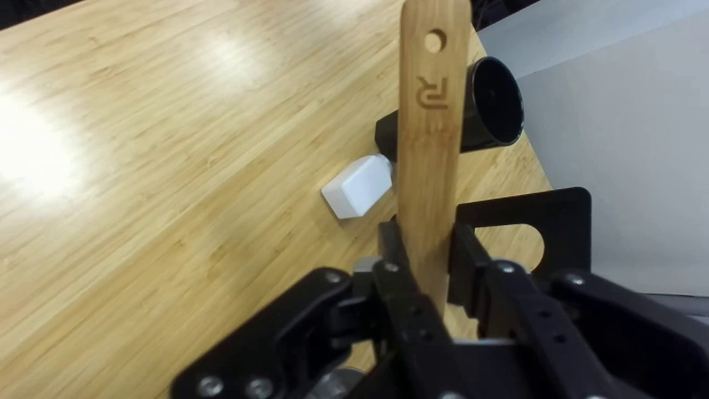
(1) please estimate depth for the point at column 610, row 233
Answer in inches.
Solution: Roughly 31.2 inches from the viewpoint.
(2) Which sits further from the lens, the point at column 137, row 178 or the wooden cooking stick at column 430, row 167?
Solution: Looks like the point at column 137, row 178.
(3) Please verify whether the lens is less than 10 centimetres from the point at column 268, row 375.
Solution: yes
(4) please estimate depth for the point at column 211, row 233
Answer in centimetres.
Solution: It's roughly 31.1 centimetres from the lens.
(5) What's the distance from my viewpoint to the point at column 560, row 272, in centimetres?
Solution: 12.5 centimetres from the camera.
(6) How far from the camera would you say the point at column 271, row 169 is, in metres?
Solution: It's about 0.350 metres away.
